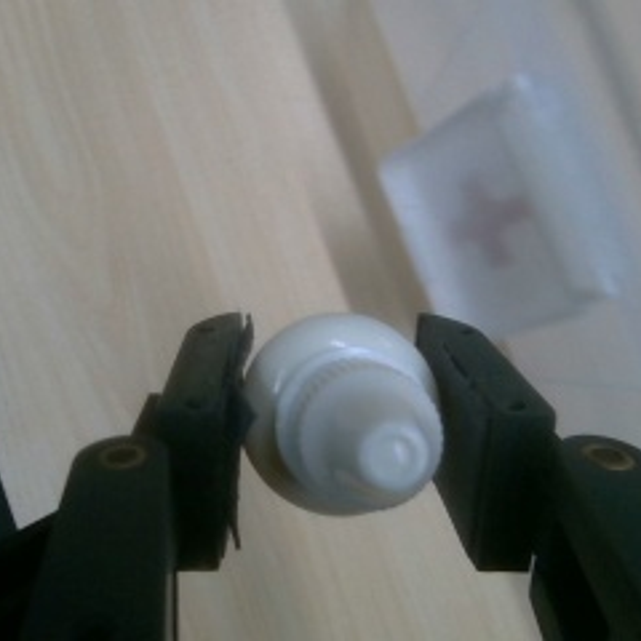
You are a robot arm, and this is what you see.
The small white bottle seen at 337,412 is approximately 2.7 cm in width.
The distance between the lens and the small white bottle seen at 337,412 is 7.7 cm.
